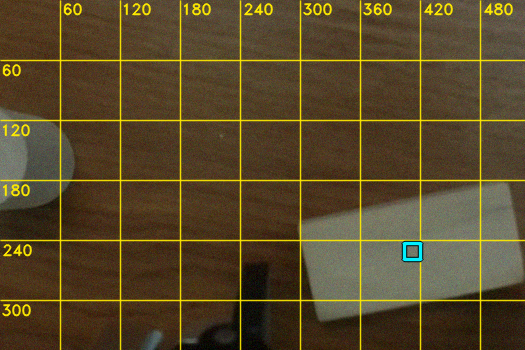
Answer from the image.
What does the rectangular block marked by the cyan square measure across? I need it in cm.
around 3.1 centimetres
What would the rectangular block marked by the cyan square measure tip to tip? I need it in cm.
around 6.3 centimetres
